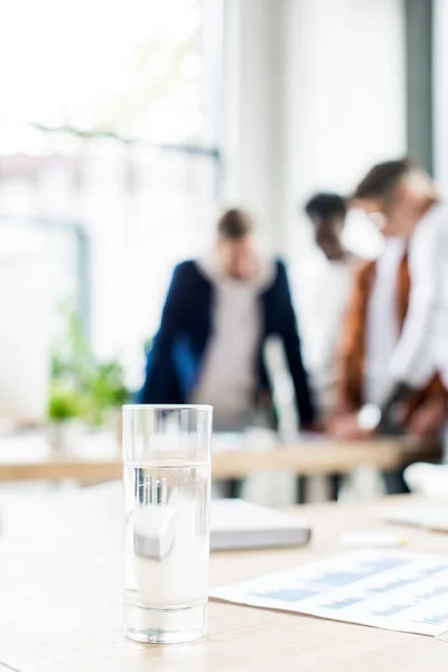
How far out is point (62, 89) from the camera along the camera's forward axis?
183 inches

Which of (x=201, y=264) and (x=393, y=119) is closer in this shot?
(x=201, y=264)

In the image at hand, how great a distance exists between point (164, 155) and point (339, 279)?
1.82m

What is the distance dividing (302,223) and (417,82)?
2.83 ft

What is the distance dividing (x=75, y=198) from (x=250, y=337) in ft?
6.33

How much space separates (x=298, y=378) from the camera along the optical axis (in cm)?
338

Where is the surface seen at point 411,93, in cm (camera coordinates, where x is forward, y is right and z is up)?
(466, 87, 112)

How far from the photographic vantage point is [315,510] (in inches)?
57.9

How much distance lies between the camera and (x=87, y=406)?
308 cm

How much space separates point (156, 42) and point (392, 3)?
3.76ft

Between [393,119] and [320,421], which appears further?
[393,119]

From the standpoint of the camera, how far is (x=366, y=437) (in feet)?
10.3

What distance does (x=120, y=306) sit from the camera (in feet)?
16.1

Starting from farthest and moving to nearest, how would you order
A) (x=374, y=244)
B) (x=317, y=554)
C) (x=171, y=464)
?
(x=374, y=244)
(x=317, y=554)
(x=171, y=464)

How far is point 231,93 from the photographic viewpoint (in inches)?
201

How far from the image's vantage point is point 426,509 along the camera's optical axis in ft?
4.77

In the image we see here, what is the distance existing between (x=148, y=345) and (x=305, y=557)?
225cm

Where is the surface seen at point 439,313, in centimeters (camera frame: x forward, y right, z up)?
(288, 61, 7)

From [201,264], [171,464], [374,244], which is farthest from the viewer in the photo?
[374,244]

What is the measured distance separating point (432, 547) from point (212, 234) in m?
2.15

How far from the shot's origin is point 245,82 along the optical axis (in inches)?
200

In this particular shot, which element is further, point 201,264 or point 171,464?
point 201,264

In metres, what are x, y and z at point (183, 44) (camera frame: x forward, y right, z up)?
(5.00, -0.20, 1.44)
